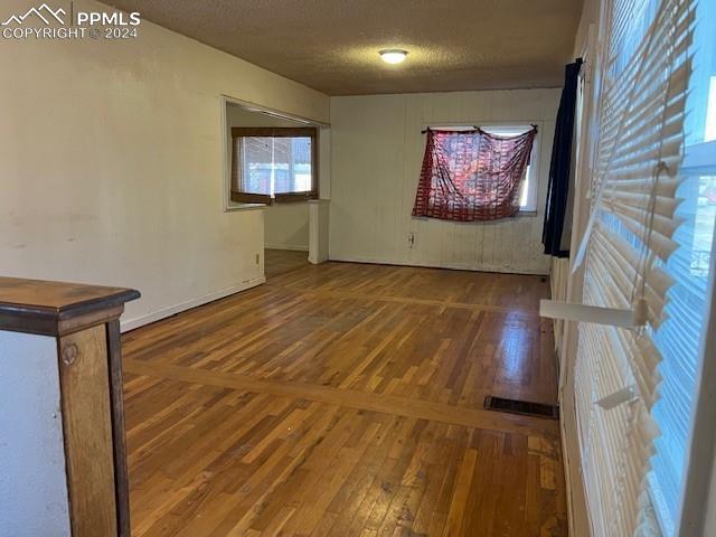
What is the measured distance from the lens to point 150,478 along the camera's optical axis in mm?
2115

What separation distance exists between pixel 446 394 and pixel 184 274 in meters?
2.71

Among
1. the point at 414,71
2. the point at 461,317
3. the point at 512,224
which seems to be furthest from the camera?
the point at 512,224

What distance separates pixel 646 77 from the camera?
2.83ft

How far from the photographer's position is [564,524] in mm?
1879

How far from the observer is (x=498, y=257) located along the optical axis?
7.06 meters

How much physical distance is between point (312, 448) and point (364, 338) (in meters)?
1.67

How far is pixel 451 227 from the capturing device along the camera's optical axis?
23.6ft

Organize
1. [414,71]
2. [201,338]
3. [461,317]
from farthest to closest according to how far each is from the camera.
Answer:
[414,71] > [461,317] > [201,338]

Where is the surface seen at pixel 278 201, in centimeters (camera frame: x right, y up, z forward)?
(-117, 97, 783)

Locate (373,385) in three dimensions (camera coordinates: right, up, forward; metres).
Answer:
(0.09, -0.68, 3.11)

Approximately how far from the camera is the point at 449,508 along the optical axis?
196 centimetres

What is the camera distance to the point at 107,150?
12.4ft

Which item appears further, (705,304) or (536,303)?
(536,303)

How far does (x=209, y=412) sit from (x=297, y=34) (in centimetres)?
310

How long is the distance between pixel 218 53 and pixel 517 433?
4118 millimetres

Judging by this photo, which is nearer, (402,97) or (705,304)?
(705,304)

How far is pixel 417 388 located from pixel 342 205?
4.90 metres

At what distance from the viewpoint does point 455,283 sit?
625cm

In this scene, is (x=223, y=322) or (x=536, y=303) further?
(x=536, y=303)

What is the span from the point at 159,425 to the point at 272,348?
125 cm

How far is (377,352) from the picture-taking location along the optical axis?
145 inches

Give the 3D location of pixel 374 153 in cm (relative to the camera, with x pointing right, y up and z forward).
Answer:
(22, 159, 739)
